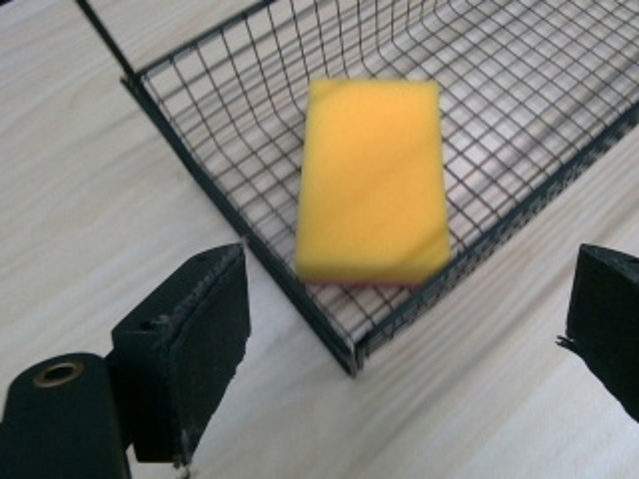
Q: Teleop here, how wide is the yellow sponge @ x=372, y=218 so I can set the jaws? I need it in mm. Digits only.
A: 67
